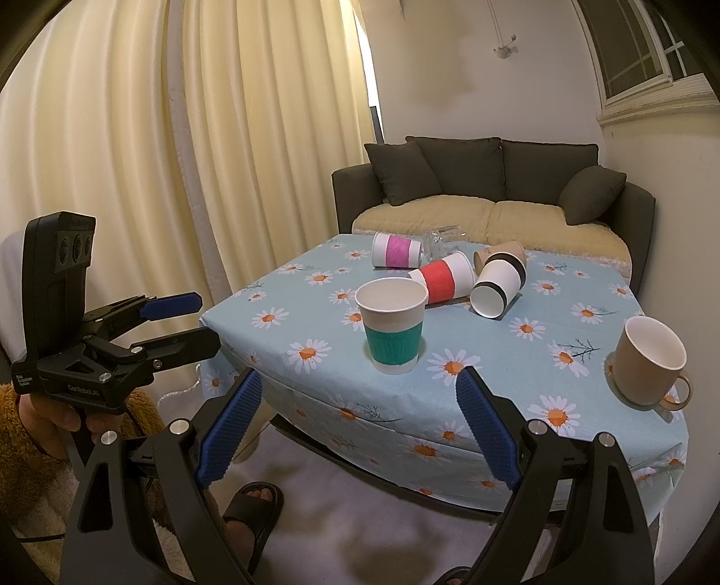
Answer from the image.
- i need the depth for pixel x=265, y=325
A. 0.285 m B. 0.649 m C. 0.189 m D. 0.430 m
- D. 0.430 m
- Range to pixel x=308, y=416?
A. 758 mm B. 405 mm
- B. 405 mm
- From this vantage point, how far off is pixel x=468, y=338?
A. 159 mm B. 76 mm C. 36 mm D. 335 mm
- D. 335 mm
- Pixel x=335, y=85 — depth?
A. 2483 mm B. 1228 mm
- B. 1228 mm
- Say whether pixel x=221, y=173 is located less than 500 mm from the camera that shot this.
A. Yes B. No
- B. No
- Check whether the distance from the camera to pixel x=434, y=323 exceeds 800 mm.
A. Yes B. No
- B. No
